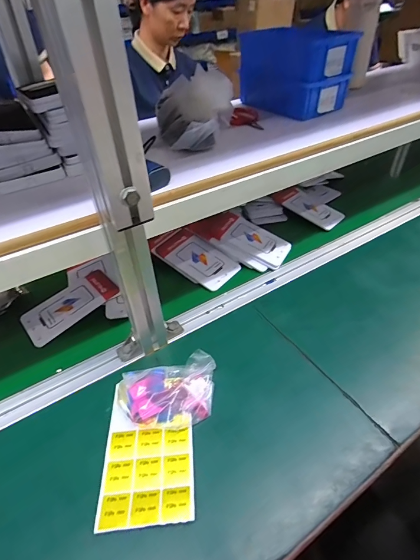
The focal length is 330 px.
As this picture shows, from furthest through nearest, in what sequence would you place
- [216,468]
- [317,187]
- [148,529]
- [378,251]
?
[317,187], [378,251], [216,468], [148,529]

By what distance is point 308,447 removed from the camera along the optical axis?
0.40 m

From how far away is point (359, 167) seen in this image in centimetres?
102.9

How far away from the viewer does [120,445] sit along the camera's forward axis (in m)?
0.40

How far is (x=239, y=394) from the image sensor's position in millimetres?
447

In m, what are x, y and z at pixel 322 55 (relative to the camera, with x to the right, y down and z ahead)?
(0.186, -0.372, 0.548)

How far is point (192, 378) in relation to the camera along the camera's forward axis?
45.3cm

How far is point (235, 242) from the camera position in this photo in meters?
0.67

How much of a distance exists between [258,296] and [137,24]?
101.5cm

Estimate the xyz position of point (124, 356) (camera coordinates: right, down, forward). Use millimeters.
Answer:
(-129, 115, 499)

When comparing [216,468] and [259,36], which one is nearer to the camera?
[216,468]

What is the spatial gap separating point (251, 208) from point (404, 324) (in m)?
0.41

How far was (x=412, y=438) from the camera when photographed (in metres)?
0.40

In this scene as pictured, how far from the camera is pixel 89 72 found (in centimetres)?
23.4

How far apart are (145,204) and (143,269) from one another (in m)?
0.11

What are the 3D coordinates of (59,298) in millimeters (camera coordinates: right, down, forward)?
(-266, 33, 585)

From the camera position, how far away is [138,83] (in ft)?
3.68

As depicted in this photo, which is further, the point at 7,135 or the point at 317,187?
the point at 317,187

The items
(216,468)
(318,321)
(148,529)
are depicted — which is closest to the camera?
(148,529)

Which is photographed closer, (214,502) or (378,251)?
(214,502)

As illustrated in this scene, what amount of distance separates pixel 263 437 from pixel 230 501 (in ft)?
0.27

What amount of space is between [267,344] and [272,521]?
0.748 ft

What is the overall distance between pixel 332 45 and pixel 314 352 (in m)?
0.52
